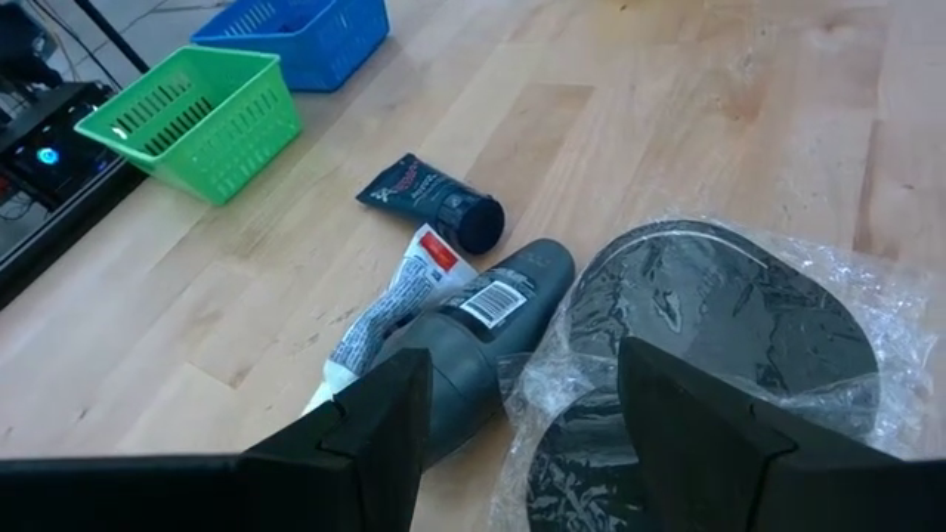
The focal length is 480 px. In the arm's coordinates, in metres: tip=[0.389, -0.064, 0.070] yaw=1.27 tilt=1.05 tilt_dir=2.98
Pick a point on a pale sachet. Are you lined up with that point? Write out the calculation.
Pale sachet: pixel (396, 302)
Going straight down, the gripper lands at: (552, 442)
Error right in the image ≈ -0.062 m
Error up in the image ≈ 0.068 m
Image right, in the arm's axes = (cos(yaw), sin(yaw)) = (cos(1.27), sin(1.27)) = (0.296, 0.955)
Image up, in the arm's axes = (-sin(yaw), cos(yaw)) = (-0.955, 0.296)
Move = error right · image right + error up · image up = -0.062 · (0.296, 0.955) + 0.068 · (-0.955, 0.296) = (-0.083, -0.039) m
Goal = tip + move = (0.389, -0.064) + (-0.083, -0.039) = (0.306, -0.103) m
Length of the move = √((-0.083)² + (-0.039)²) = 0.092 m
Lined up (within 0.02 m)? 0.092 ≥ 0.02, so no
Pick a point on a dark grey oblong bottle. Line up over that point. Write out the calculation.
Dark grey oblong bottle: pixel (481, 333)
Going straight down, the gripper lands at: (552, 442)
Error right in the image ≈ -0.022 m
Error up in the image ≈ 0.041 m
Image right, in the arm's axes = (cos(yaw), sin(yaw)) = (cos(1.27), sin(1.27)) = (0.296, 0.955)
Image up, in the arm's axes = (-sin(yaw), cos(yaw)) = (-0.955, 0.296)
Move = error right · image right + error up · image up = -0.022 · (0.296, 0.955) + 0.041 · (-0.955, 0.296) = (-0.046, -0.009) m
Goal = tip + move = (0.389, -0.064) + (-0.046, -0.009) = (0.343, -0.073) m
Length of the move = √((-0.046)² + (-0.009)²) = 0.047 m
Lined up already (within 0.02 m)? 0.047 ≥ 0.02, so no
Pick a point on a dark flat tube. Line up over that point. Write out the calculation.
Dark flat tube: pixel (430, 200)
Going straight down, the gripper lands at: (552, 442)
Error right in the image ≈ -0.049 m
Error up in the image ≈ 0.128 m
Image right, in the arm's axes = (cos(yaw), sin(yaw)) = (cos(1.27), sin(1.27)) = (0.296, 0.955)
Image up, in the arm's axes = (-sin(yaw), cos(yaw)) = (-0.955, 0.296)
Move = error right · image right + error up · image up = -0.049 · (0.296, 0.955) + 0.128 · (-0.955, 0.296) = (-0.137, -0.009) m
Goal = tip + move = (0.389, -0.064) + (-0.137, -0.009) = (0.252, -0.073) m
Length of the move = √((-0.137)² + (-0.009)²) = 0.137 m
Lined up already (within 0.02 m)? 0.137 ≥ 0.02, so no
